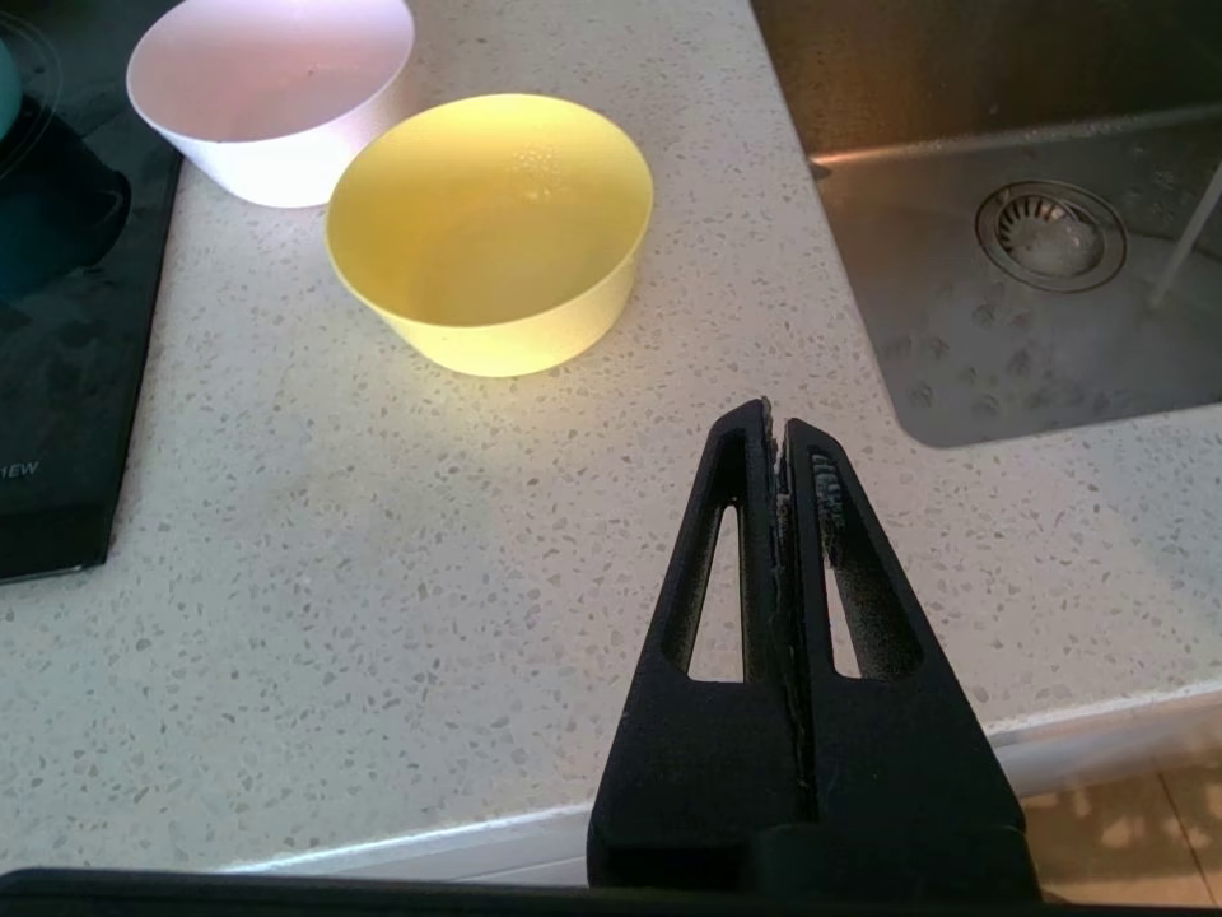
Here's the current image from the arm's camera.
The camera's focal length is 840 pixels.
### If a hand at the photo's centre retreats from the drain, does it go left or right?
Left.

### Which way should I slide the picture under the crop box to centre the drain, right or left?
Left.

